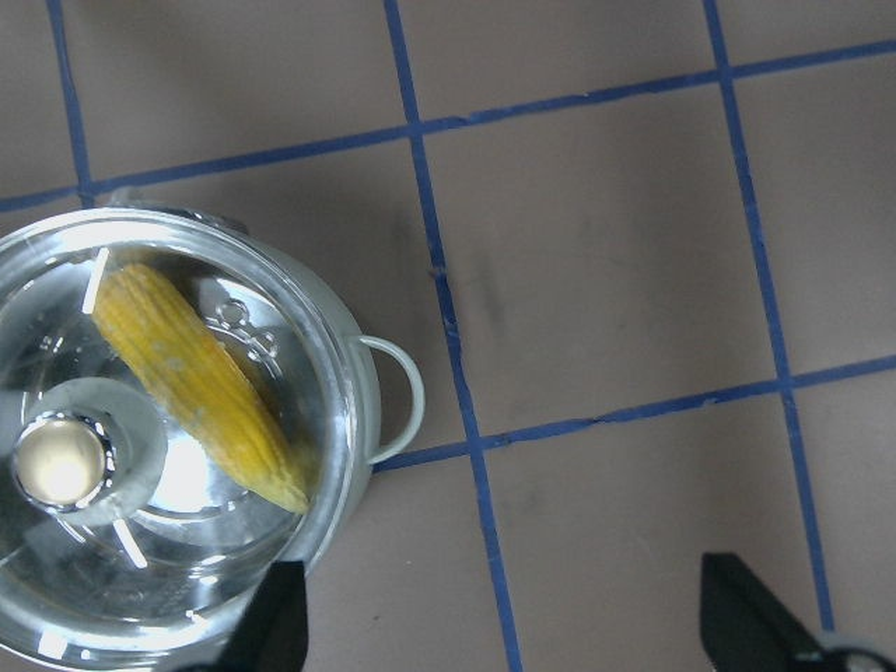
**Shift needed to aim at the corn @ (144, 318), excluding any forward motion, in centimetres? Digits only. Use signs: + is right and down.**
[-19.0, -4.8]

**Ignoring left-right and up-down, how far ahead of the fingers along the approach axis is the beige knob, in centimetres? Digits only.**
11.6

**What's the sideways correction so the jaws line up with the lid, in centimetres? Digits only. Positive means right.**
-17.4

**For the next grasp on the beige knob, shift left or shift right?**
left

**In gripper-forward terms, how far away is the lid from the tips, in centimetres? Digits only.**
22.0

**What is the forward (approach-axis) distance from the jaw tips to the corn, in centimetres? Digits only.**
22.1

